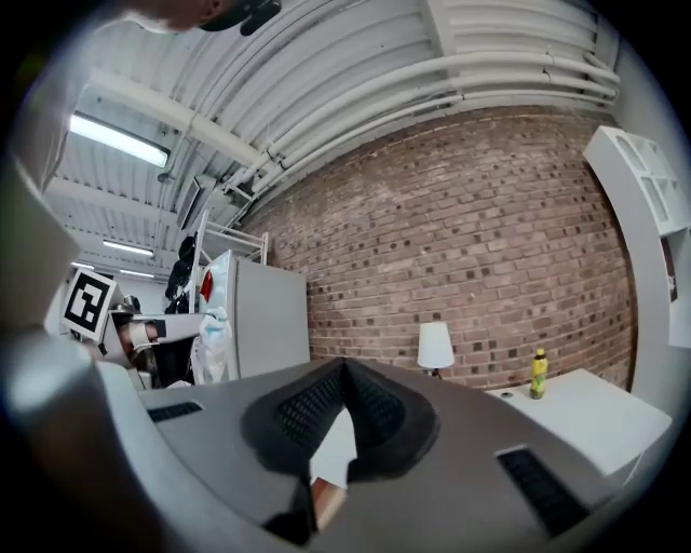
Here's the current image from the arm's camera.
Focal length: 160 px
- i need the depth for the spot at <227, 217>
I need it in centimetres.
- The camera is 186.0 cm from the spot at <227, 217>.
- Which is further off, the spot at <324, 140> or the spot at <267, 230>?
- The spot at <267, 230> is the more distant one.
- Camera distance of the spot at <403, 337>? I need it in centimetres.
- Looks like 81.2 cm.
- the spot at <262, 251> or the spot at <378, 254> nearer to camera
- The spot at <378, 254> is nearer.
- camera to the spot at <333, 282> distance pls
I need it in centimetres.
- Its depth is about 108.7 cm.
